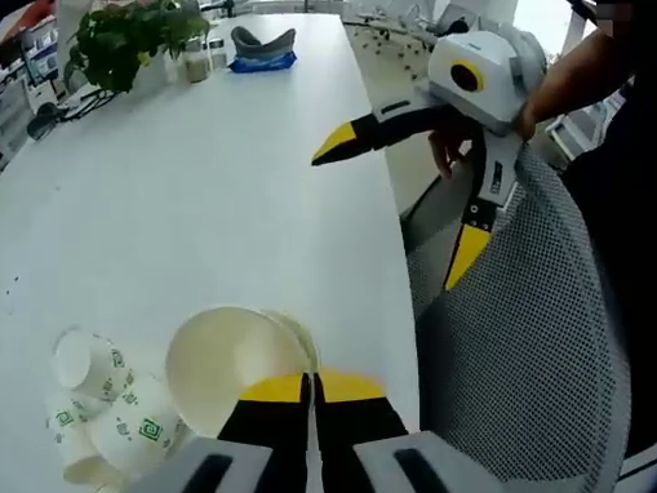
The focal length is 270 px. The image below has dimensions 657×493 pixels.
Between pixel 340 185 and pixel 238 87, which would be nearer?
pixel 340 185

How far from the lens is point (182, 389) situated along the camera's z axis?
103 millimetres

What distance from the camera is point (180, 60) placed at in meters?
0.515

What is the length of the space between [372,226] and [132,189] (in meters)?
0.357

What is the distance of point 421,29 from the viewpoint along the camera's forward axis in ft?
8.957

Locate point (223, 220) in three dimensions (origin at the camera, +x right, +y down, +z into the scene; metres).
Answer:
(-0.126, -0.032, 0.313)

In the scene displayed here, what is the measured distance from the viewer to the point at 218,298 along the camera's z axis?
0.258 m

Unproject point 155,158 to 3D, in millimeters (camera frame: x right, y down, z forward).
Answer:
(-289, -150, 376)

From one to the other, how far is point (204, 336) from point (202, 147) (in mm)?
373

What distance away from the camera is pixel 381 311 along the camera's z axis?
0.264 metres

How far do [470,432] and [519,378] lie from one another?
2.84 inches

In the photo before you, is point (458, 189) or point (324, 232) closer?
point (458, 189)

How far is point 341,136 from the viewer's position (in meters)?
0.226

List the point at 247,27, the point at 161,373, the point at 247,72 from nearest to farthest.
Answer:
1. the point at 161,373
2. the point at 247,72
3. the point at 247,27

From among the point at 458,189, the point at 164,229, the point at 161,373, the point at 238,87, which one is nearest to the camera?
the point at 161,373

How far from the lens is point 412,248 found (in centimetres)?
33.3

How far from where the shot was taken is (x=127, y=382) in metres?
0.166

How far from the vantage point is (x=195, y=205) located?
32.2cm

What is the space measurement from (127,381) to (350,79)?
0.702m

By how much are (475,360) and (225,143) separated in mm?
453

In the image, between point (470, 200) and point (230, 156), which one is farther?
point (230, 156)

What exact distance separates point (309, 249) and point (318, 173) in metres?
0.125

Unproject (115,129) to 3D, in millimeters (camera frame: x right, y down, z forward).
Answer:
(-474, -265, 434)
